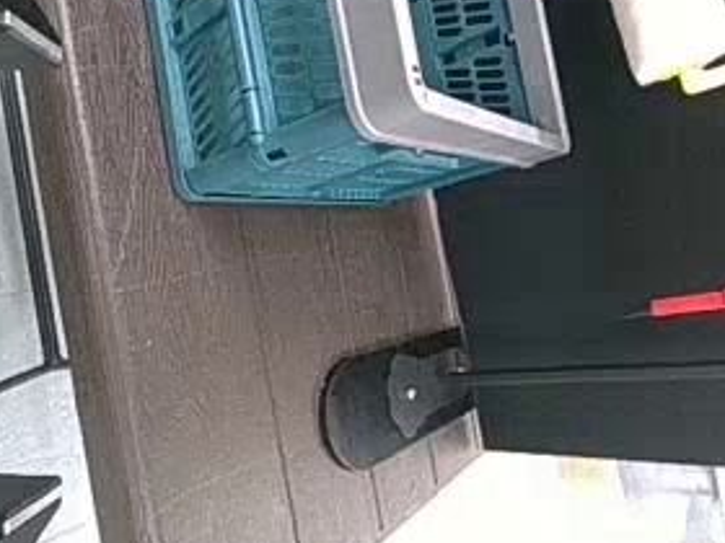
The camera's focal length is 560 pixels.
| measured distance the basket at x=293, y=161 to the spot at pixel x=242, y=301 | 9cm. |
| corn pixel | Not in this picture. |
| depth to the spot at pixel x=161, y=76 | 28cm. |
